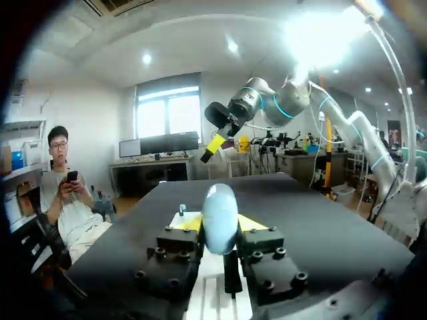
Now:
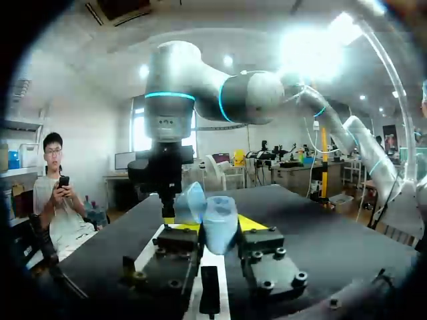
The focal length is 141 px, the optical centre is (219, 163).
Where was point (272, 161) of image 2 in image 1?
[277, 148]
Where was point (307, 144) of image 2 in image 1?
[312, 132]
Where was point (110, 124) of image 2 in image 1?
[112, 112]
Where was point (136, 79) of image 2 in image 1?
[139, 66]
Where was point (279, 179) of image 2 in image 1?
[284, 166]
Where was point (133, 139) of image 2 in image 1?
[137, 126]
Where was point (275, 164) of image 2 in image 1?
[279, 151]
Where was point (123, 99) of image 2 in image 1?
[125, 87]
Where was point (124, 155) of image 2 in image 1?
[129, 142]
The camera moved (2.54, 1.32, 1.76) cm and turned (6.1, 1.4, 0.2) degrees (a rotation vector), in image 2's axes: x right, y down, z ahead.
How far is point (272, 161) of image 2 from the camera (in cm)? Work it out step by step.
In image 1: (277, 148)
Lens distortion: small
With the camera's turn undone = (277, 148) rotated by (-6.1, -1.4, -0.2) degrees = (273, 163)
Shift in y = 163 - 161 = 2 px, too small to triangulate
Estimated depth ≈ 182.4 cm
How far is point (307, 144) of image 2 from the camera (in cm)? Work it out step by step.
In image 1: (312, 132)
Lens distortion: too large to triangulate
Estimated depth ≈ 265.8 cm
